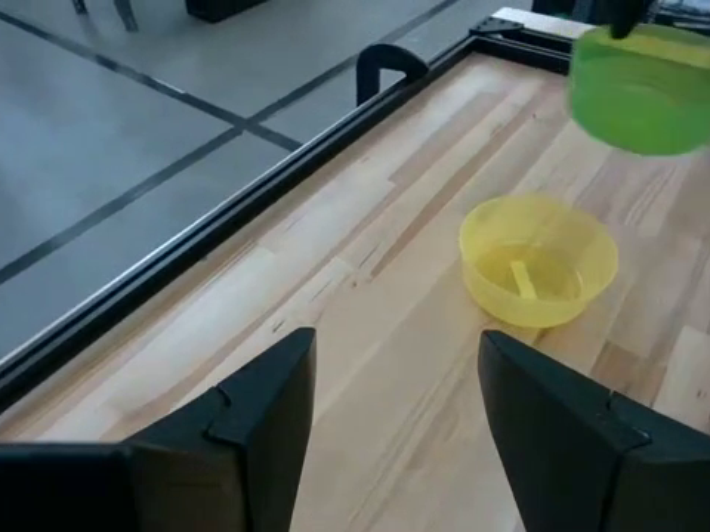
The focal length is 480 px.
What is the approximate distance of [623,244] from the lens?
0.423 meters

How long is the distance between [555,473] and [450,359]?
287 millimetres

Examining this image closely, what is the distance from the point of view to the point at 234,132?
7.110 ft

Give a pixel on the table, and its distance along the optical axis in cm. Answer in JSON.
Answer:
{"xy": [536, 265], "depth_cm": 40.5}

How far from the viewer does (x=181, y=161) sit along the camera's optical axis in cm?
203.8

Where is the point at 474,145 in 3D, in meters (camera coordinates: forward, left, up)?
(0.535, -0.133, 0.135)

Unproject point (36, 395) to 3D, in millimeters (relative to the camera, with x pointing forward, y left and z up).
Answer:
(351, 233, -95)

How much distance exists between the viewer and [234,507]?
0.060 meters

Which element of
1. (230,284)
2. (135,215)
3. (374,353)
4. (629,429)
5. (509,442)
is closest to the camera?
(629,429)

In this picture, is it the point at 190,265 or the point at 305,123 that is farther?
the point at 305,123

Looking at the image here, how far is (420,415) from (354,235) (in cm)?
18.3

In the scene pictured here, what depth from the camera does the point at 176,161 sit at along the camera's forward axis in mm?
2040

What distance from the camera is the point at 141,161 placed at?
205.5 cm

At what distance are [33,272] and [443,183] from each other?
167.0cm

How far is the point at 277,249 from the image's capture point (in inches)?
17.30

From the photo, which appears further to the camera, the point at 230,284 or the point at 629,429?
the point at 230,284

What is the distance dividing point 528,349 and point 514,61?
2.223 feet

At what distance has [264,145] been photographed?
2078mm
